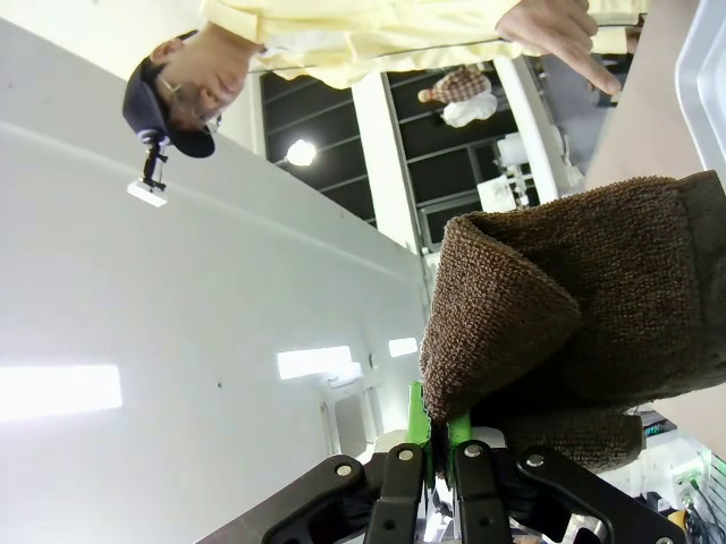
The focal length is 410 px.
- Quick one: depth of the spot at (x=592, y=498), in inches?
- Approx. 3 inches.
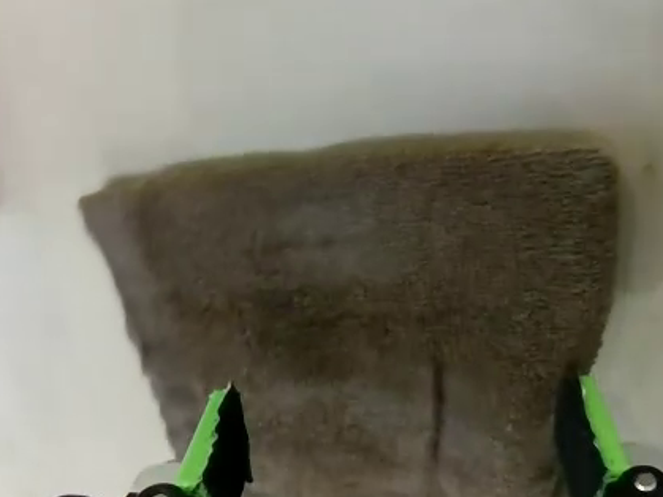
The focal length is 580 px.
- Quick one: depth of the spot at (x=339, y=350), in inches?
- Approx. 7 inches.
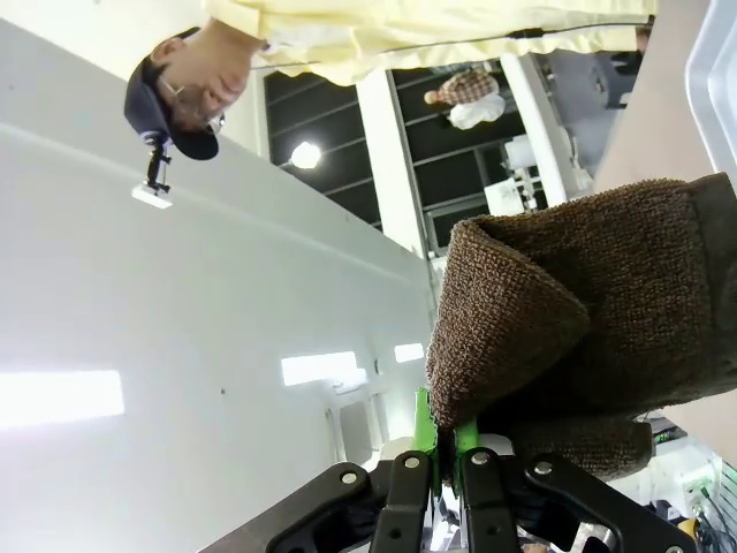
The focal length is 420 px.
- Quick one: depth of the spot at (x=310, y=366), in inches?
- Approx. 113 inches.
